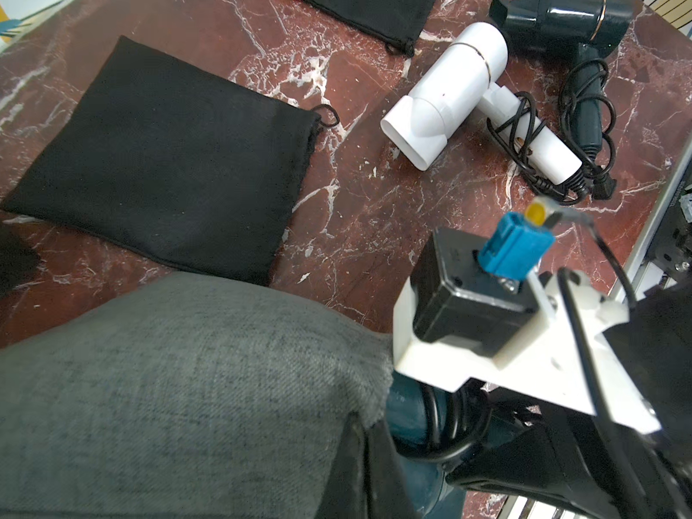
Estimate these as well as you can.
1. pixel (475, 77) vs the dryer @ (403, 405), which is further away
pixel (475, 77)
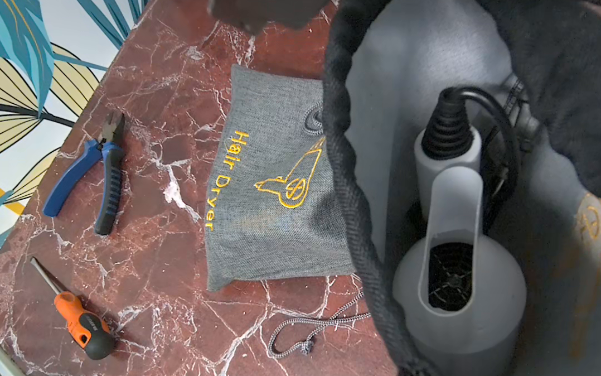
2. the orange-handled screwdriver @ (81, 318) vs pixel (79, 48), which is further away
pixel (79, 48)
